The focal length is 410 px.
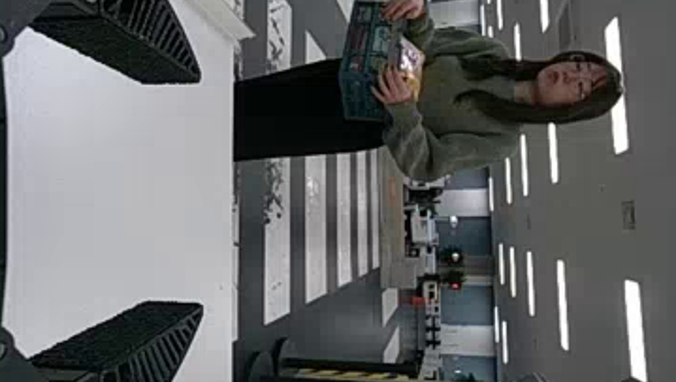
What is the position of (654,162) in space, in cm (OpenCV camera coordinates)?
(249.9, -22.4, 313.4)

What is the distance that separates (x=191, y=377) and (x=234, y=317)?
1658 mm

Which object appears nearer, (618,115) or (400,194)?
(618,115)

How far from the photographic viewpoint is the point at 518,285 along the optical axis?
9318mm

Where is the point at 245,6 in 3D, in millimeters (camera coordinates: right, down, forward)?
(-539, -1083, 2400)

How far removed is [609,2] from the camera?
3899 millimetres

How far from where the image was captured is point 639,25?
330.8 centimetres

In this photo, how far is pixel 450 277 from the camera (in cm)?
1371.4

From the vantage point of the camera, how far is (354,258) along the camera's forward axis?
4817 millimetres

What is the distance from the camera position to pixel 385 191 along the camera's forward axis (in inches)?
276.89

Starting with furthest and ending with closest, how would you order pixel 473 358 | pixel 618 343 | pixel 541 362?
pixel 473 358
pixel 541 362
pixel 618 343

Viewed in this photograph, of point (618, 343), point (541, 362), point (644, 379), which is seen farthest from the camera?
point (541, 362)

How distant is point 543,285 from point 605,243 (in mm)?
3033

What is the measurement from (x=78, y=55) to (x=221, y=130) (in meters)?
0.28

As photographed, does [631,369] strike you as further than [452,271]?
No

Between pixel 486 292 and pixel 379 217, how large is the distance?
8903 millimetres

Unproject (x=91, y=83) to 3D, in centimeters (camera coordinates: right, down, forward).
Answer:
(-26.5, -11.6, 44.5)

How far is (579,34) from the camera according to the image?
15.684 feet

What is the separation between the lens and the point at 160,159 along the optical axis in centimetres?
54.8

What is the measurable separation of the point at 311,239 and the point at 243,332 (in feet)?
4.04

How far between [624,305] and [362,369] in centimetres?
281.1

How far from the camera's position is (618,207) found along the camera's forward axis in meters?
3.83

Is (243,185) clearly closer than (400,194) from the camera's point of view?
Yes
